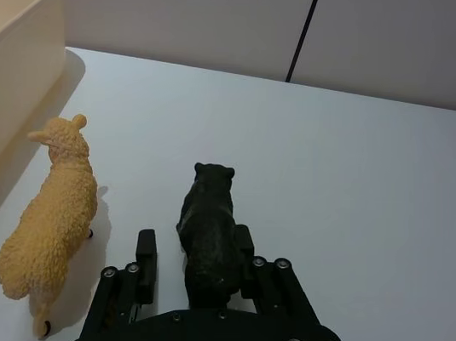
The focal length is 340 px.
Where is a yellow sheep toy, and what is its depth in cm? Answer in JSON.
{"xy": [54, 212], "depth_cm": 14.2}
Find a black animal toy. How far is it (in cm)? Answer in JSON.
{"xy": [208, 221], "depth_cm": 15.4}
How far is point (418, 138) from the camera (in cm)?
32.1
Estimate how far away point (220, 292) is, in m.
0.14
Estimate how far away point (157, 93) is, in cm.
31.5
